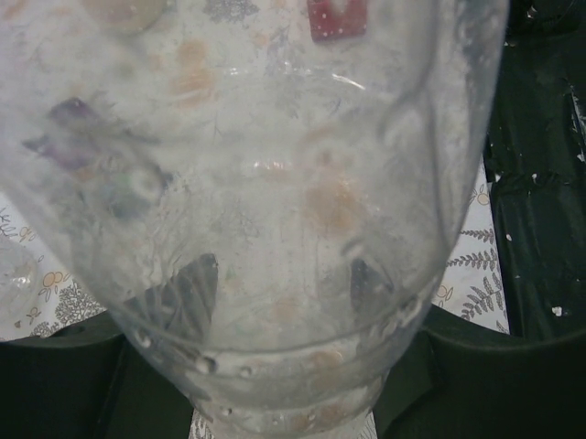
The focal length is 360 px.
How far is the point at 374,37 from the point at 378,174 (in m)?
0.125

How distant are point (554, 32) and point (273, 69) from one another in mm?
229

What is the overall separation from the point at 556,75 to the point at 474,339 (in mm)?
300

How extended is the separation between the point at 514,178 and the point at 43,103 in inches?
15.50

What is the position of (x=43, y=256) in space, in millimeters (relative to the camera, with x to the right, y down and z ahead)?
(-192, 27, 281)

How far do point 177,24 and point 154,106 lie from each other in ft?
0.327

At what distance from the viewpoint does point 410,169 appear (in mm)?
260

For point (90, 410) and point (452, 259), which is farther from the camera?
point (452, 259)

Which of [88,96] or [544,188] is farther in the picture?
[88,96]

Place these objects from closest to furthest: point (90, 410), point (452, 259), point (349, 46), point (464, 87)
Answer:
point (90, 410) < point (452, 259) < point (464, 87) < point (349, 46)

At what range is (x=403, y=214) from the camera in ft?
0.814

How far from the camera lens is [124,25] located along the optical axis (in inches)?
13.33

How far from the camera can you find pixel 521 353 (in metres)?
0.048

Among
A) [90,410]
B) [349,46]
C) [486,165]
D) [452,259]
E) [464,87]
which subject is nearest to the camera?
[90,410]

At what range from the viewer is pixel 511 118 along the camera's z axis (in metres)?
0.269

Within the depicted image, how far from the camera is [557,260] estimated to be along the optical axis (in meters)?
0.231

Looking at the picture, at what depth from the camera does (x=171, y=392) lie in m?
0.101

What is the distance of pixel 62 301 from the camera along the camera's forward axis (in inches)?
10.46

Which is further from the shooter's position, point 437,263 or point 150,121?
point 150,121

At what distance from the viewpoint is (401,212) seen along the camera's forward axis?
249 millimetres

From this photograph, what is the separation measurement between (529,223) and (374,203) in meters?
0.105

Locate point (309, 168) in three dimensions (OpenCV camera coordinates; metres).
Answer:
(0.018, -0.040, 0.266)

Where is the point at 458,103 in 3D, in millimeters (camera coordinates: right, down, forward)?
(133, -92, 274)
